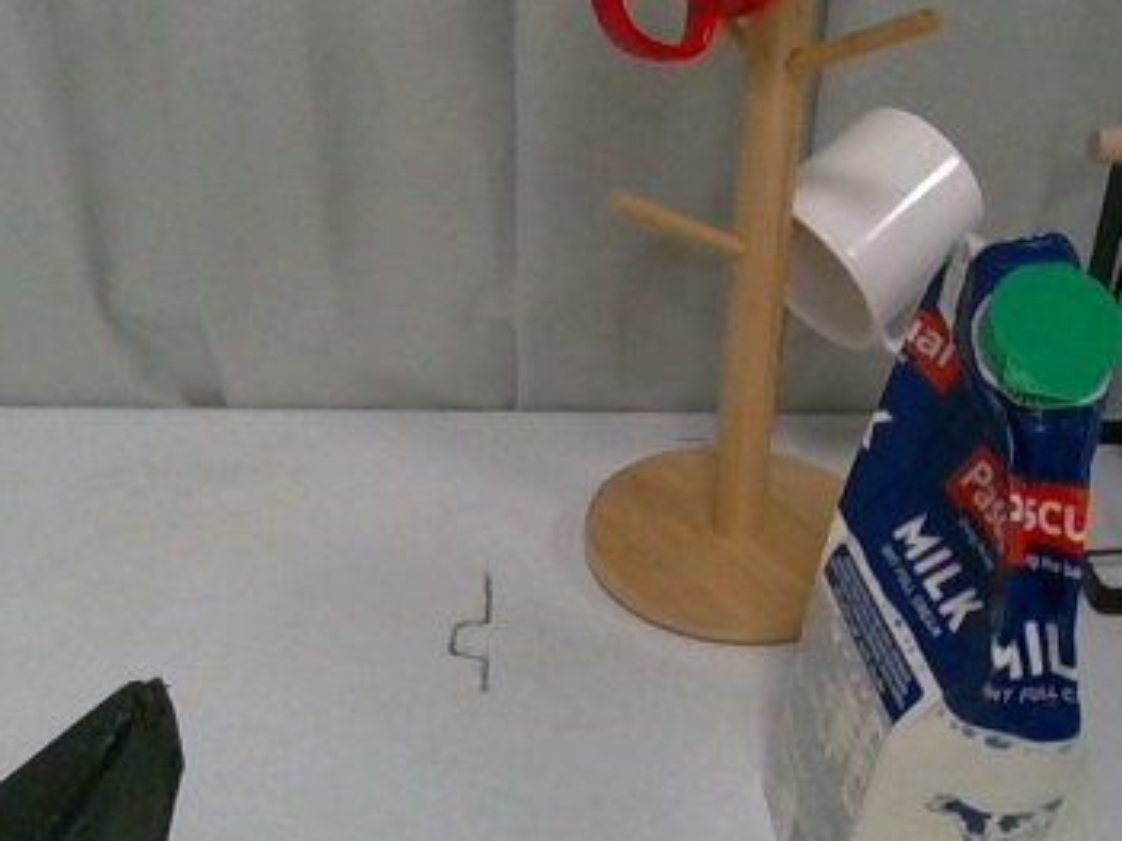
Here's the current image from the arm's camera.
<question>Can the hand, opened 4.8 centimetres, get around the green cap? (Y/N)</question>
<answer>Y</answer>
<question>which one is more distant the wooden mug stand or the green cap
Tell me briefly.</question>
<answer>That's the wooden mug stand.</answer>
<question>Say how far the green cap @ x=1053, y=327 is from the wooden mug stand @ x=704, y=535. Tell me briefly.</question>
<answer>approx 26.3 centimetres</answer>
